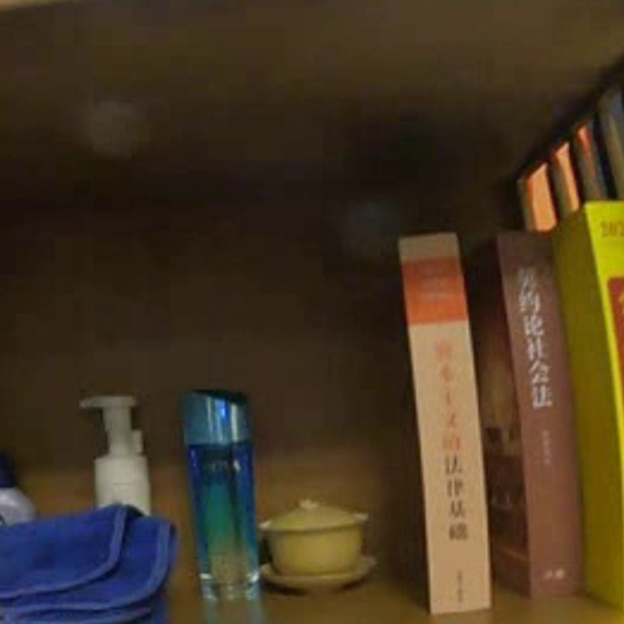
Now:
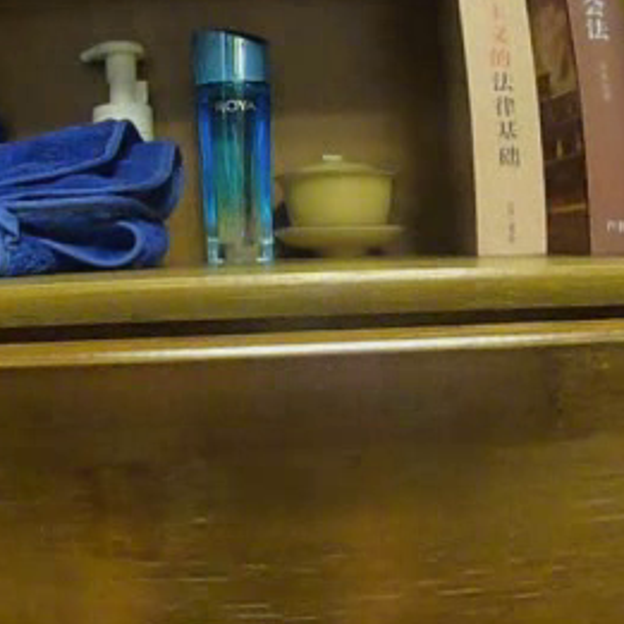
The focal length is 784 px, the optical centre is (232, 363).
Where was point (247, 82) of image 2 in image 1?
[230, 442]
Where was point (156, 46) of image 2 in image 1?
[147, 397]
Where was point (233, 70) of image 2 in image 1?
[217, 431]
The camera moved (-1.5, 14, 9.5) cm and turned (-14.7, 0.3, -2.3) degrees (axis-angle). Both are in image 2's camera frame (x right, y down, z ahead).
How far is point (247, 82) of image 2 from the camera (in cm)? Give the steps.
In image 1: (230, 442)
Lens distortion: too large to triangulate
Depth ≈ 53.2 cm
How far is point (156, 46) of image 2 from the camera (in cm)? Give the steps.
In image 1: (147, 397)
Lens distortion: too large to triangulate
Depth ≈ 59.8 cm
